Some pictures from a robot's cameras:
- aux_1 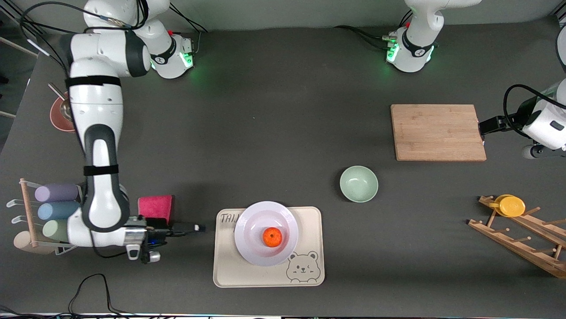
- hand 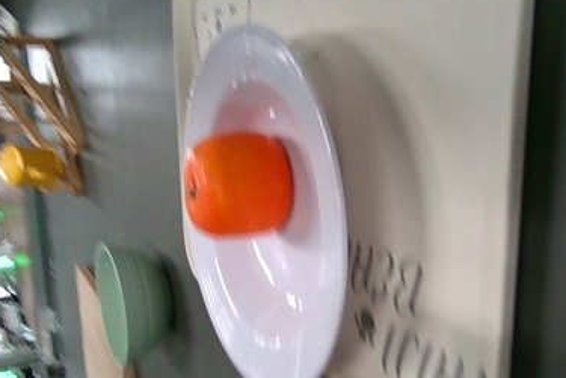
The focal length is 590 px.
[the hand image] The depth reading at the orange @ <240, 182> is 34 centimetres.
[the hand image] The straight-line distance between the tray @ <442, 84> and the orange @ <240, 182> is 14 centimetres.
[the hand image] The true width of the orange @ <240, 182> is 6 centimetres.
